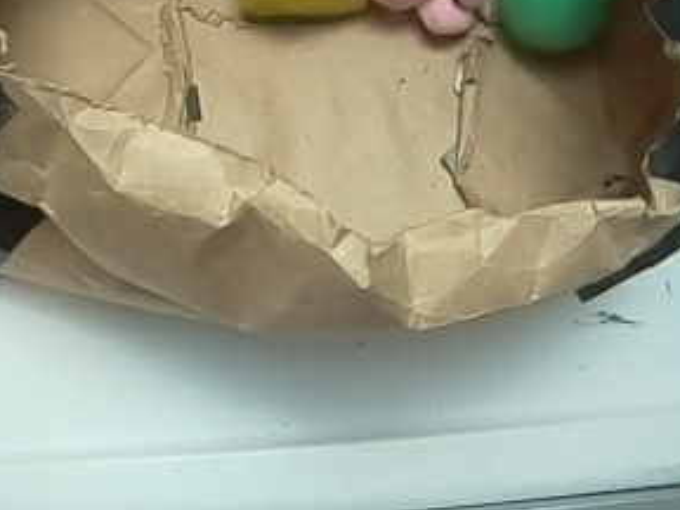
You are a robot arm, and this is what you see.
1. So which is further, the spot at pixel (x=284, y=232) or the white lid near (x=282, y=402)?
The white lid near (x=282, y=402)
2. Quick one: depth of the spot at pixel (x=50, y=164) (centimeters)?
17.2 centimeters
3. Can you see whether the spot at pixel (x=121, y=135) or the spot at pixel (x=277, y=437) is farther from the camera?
The spot at pixel (x=277, y=437)
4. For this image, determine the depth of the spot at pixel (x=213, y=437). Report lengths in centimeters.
27.4 centimeters
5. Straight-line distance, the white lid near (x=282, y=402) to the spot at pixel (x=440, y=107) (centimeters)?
12.5 centimeters
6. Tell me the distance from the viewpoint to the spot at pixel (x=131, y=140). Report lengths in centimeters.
17.0 centimeters
